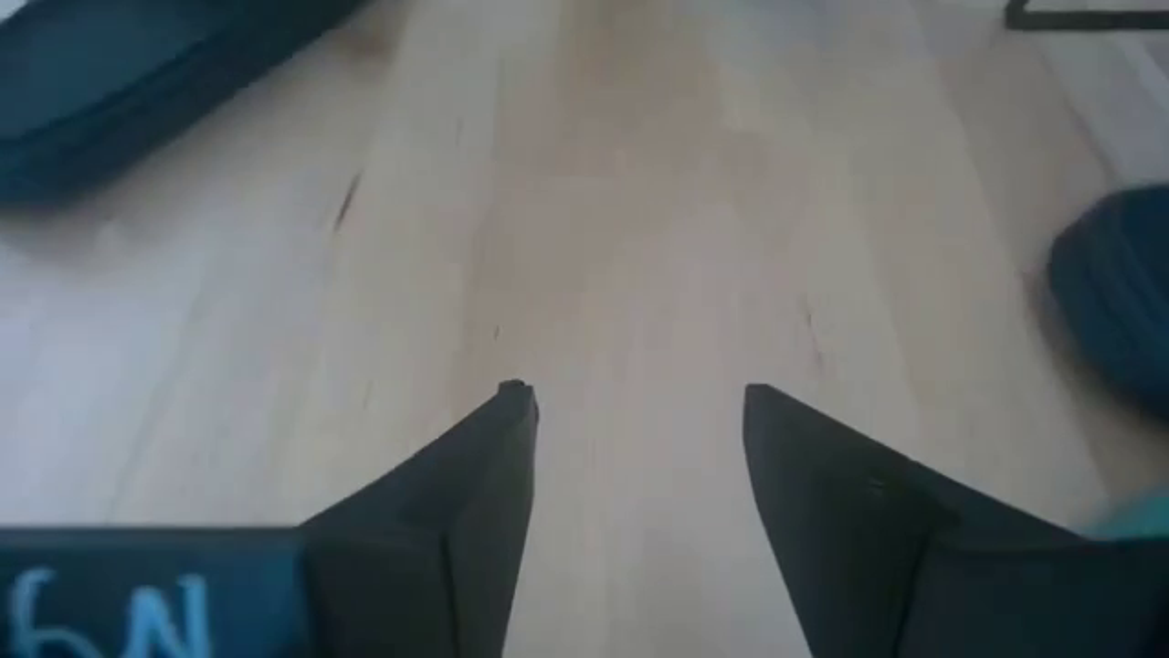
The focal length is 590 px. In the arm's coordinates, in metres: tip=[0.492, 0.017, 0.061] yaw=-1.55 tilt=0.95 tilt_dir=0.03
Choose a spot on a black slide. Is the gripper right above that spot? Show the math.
Black slide: pixel (119, 66)
Where the gripper would land: (625, 518)
Offset right in the image ≈ -0.173 m
Offset up in the image ≈ 0.144 m
Image right, in the arm's axes = (cos(yaw), sin(yaw)) = (cos(-1.55), sin(-1.55)) = (0.021, -1.000)
Image up, in the arm's axes = (-sin(yaw), cos(yaw)) = (1.000, 0.021)
Move = offset right * image right + offset up * image up = -0.173 * (0.021, -1.000) + 0.144 * (1.000, 0.021) = (0.140, 0.176) m
Goal = tip + move = (0.492, 0.017) + (0.140, 0.176) = (0.632, 0.193) m
Length of the move = sqrt(0.140^2 + 0.176^2) = 0.225 m
Lined up (within 0.02 m)? 0.225 >= 0.02, so no
